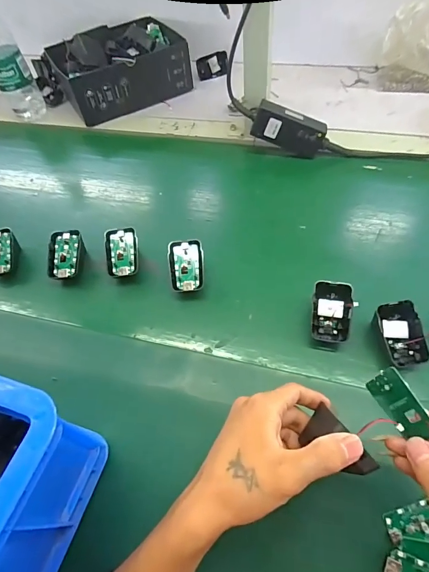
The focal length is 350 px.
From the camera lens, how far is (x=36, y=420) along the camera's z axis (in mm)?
246

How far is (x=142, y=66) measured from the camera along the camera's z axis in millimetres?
671

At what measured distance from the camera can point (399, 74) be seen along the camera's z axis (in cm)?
67.6

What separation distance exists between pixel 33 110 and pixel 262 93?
0.495 m

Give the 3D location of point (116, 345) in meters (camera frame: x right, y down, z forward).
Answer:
(-0.120, 0.073, 0.430)

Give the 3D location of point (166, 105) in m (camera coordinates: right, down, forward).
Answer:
(-0.099, -0.372, 0.725)

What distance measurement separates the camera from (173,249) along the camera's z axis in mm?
466

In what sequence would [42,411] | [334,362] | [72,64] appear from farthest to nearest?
[72,64] > [334,362] > [42,411]

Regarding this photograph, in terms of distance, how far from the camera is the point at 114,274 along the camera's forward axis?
1.556 feet

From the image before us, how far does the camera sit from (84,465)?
335 mm

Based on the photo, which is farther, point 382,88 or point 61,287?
point 382,88

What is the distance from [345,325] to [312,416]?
137 mm

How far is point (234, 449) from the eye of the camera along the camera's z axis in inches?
10.30

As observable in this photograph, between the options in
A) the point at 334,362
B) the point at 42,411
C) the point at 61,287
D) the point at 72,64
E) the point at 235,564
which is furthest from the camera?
the point at 72,64

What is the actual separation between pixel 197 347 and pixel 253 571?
0.739 ft

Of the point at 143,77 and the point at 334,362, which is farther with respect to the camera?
the point at 143,77

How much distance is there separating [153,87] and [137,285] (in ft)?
1.468

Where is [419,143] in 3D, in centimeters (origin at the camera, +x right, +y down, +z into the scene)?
(33.9, -23.6, 58.4)

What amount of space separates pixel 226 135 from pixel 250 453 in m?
0.553

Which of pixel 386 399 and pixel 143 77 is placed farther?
pixel 143 77

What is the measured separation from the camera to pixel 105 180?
61.0 cm

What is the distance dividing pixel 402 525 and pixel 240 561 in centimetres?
15.2

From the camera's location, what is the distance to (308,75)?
743 mm
